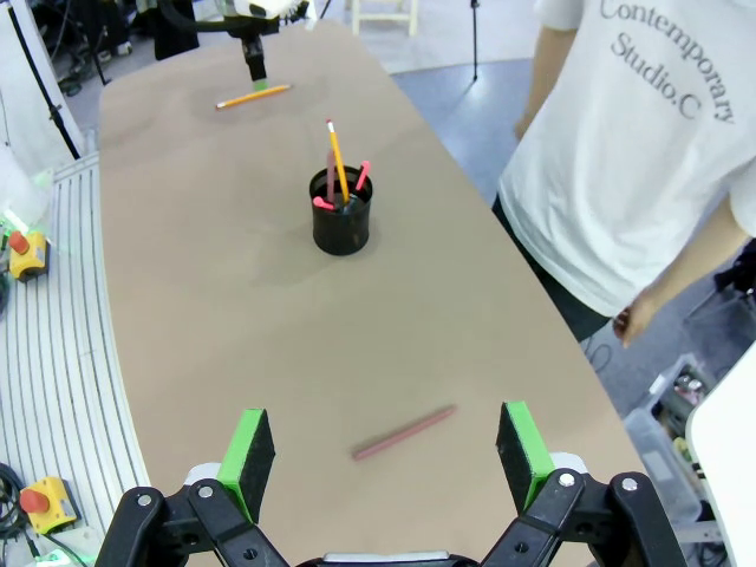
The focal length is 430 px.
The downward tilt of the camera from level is 61 deg.
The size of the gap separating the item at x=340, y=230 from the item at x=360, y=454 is 24.1 centimetres.
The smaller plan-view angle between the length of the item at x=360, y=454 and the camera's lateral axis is 26 deg.
